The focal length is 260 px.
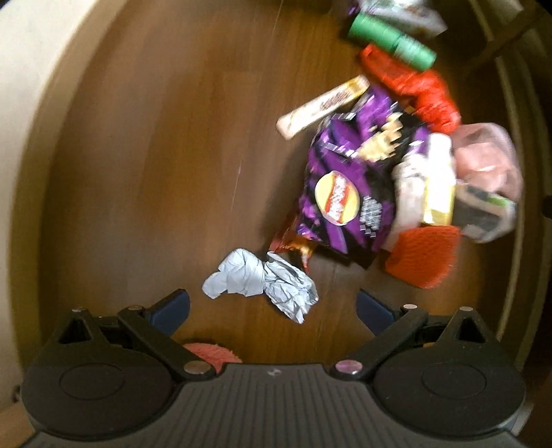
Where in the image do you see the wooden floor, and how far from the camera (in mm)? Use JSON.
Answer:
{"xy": [155, 172], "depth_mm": 305}

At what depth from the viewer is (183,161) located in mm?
307

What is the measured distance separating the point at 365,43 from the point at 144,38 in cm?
35.5

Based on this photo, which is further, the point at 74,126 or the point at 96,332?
the point at 74,126

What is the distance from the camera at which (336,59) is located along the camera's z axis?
321 mm

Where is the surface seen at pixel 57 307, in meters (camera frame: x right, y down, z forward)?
(-0.353, 0.125, 0.299)

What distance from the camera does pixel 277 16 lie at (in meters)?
0.308

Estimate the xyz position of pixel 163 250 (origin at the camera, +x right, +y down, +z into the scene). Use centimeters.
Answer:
(-14.0, 2.5, 30.9)

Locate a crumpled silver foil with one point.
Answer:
(262, 286)

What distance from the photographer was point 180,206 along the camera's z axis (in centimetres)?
30.9

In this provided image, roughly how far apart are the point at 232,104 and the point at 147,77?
0.136 metres

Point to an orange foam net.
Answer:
(424, 255)

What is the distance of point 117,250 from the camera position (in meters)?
0.304

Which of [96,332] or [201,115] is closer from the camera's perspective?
[96,332]

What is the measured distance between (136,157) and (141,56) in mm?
167

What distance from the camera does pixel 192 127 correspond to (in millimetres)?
305

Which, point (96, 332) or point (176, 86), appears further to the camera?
point (176, 86)

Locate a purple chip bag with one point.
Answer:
(355,186)

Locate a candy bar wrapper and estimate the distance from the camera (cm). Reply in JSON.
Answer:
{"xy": [321, 107], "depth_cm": 32.1}

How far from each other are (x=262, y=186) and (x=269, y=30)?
25.0cm

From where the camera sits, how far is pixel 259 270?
320mm

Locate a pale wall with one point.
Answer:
[28,103]

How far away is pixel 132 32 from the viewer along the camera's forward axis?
283 mm
